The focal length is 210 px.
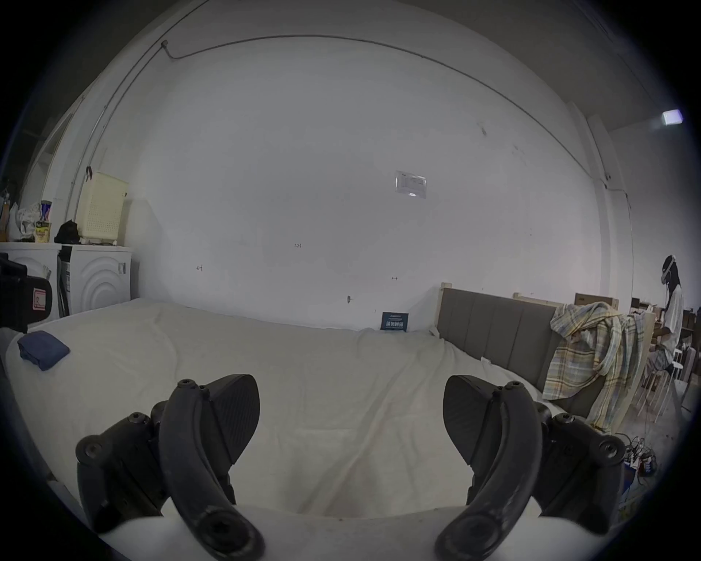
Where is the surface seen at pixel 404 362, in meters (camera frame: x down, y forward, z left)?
(0.318, 0.751, -0.212)

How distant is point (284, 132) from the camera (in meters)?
1.127

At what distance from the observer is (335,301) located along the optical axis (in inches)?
48.56

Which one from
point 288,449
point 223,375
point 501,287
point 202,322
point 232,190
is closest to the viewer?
point 288,449

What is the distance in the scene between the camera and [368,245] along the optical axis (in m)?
1.245

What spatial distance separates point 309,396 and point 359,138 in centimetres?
145.9

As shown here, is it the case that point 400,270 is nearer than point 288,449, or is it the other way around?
point 288,449

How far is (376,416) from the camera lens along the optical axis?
1.410ft

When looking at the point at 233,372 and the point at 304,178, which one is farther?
the point at 304,178

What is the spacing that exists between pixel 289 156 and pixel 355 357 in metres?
1.229

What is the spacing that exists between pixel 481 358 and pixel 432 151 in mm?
1388

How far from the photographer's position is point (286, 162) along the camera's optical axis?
1.148 m

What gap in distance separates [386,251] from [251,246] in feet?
2.722

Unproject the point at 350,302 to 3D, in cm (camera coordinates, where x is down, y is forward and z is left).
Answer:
(13.0, 124.6, -0.2)

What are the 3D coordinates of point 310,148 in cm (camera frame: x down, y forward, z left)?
(-86.1, 116.0, 26.1)

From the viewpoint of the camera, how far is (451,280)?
133.2 cm

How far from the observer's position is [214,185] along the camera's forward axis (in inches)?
43.03

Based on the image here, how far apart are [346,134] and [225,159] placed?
83.8 centimetres

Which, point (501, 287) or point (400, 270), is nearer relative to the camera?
point (400, 270)

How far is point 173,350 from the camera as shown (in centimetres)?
51.0

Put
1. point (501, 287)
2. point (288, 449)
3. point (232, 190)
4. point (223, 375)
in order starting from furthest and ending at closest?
1. point (501, 287)
2. point (232, 190)
3. point (223, 375)
4. point (288, 449)

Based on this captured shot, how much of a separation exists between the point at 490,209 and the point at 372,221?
1007mm

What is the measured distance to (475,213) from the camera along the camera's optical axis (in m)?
1.339
